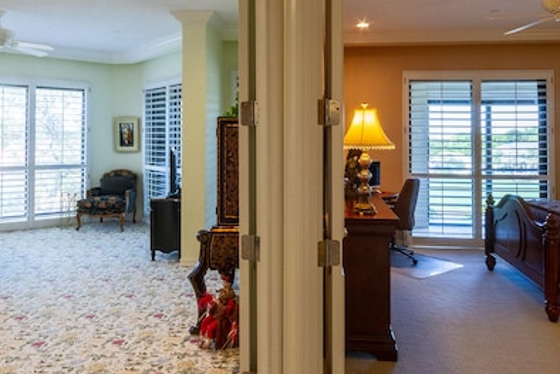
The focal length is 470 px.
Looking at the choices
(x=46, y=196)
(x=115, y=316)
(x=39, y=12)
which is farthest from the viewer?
(x=46, y=196)

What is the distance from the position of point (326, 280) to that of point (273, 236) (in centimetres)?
31

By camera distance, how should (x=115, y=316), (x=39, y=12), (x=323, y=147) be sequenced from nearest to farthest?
(x=323, y=147) → (x=115, y=316) → (x=39, y=12)

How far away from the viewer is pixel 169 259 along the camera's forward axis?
5390 mm

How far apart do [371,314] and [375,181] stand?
2.69 m

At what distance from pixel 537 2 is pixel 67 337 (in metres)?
5.22

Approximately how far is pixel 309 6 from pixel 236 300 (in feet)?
6.77

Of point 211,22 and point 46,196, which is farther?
point 46,196

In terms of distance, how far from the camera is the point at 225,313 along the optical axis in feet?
10.2

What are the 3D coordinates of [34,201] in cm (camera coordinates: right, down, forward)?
(-382, 22, 723)

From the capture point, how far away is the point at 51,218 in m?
7.40

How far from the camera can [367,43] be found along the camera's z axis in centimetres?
599

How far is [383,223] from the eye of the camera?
9.33 feet

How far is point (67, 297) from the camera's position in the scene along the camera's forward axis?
4001 millimetres

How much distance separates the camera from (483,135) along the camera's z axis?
620 centimetres

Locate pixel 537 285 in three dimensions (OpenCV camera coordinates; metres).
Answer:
(2.10, 0.80, 3.95)

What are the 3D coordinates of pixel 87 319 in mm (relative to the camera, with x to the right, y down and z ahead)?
(-1454, 997, 3512)

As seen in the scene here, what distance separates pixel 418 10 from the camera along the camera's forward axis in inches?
199

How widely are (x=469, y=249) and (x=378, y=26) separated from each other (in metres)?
3.03

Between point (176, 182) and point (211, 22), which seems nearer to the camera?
point (211, 22)

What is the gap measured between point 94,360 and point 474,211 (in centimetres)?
503

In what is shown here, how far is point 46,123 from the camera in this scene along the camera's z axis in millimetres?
7328

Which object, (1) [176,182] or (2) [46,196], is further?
(2) [46,196]
